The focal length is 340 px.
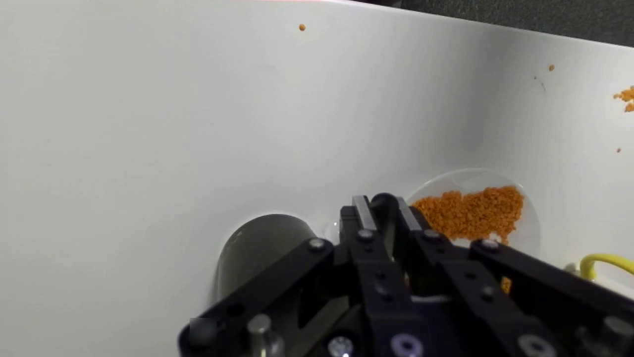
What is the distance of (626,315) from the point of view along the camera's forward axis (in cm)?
8.6

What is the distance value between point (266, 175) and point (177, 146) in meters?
0.07

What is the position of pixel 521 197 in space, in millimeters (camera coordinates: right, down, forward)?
(193, 18, 312)

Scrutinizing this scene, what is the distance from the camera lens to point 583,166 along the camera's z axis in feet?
1.14

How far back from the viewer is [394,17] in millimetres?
259

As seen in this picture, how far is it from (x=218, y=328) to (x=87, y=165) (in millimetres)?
193

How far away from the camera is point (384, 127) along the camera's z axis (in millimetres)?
276

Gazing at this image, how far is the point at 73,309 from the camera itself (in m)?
0.24

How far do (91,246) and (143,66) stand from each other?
12.8 centimetres

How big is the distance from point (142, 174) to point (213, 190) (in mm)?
48

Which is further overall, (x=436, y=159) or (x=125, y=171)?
(x=436, y=159)

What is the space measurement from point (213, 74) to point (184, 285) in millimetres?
159

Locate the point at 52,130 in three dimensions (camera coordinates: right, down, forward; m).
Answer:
(-0.164, -0.030, 0.214)

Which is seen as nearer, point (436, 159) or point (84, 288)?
point (84, 288)

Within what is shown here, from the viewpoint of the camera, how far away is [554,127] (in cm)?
32.5

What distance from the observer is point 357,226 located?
13.7 cm

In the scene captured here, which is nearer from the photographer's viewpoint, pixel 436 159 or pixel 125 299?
pixel 125 299

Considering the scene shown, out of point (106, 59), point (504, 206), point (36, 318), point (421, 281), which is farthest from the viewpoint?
point (504, 206)

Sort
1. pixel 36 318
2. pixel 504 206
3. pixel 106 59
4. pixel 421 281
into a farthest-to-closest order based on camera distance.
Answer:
pixel 504 206 → pixel 36 318 → pixel 106 59 → pixel 421 281

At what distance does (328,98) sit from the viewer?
0.848 feet

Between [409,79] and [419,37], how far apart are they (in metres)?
0.03

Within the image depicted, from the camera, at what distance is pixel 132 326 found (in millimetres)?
254

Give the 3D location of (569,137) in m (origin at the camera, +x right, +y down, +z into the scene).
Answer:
(0.253, -0.040, 0.333)
